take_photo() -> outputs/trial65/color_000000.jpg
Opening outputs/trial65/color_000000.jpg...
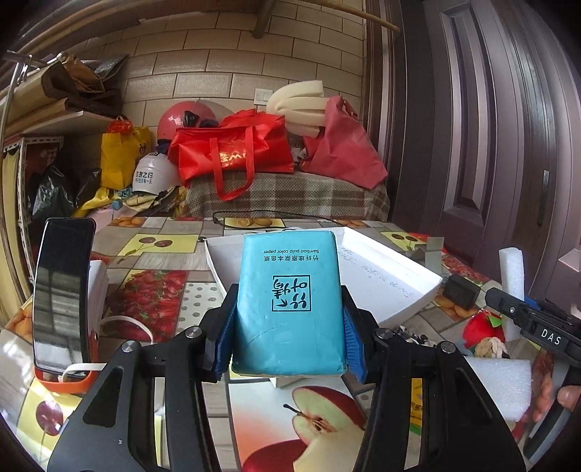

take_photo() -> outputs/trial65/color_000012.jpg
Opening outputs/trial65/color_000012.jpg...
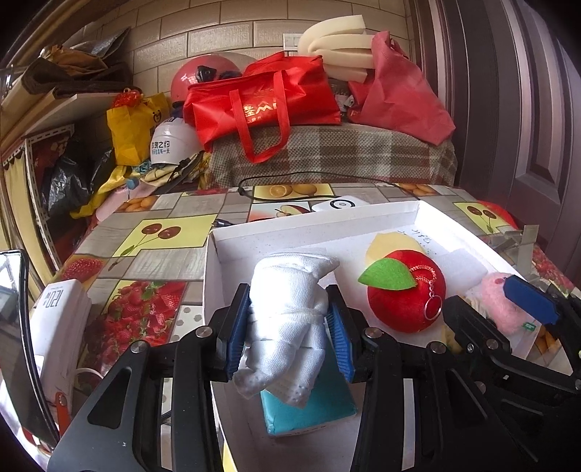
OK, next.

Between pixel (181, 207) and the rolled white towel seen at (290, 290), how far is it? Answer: Roughly 37.6 centimetres.
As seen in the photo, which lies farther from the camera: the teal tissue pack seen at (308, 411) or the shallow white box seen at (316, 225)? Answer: The shallow white box.
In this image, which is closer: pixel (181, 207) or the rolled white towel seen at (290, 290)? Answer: The rolled white towel seen at (290, 290).
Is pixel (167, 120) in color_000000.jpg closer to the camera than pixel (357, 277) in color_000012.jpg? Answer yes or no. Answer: No.
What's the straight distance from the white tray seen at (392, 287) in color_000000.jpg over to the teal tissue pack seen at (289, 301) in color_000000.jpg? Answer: Roughly 30.1 centimetres.
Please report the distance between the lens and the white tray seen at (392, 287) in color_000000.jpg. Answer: Roughly 33.4 centimetres.
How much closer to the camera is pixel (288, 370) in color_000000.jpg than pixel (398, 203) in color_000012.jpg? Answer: 20.7 centimetres.
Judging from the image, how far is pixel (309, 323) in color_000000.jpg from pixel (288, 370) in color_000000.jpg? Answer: Roughly 2.2 centimetres.
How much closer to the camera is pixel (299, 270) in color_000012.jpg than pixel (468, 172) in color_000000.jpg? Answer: 50.5 centimetres.
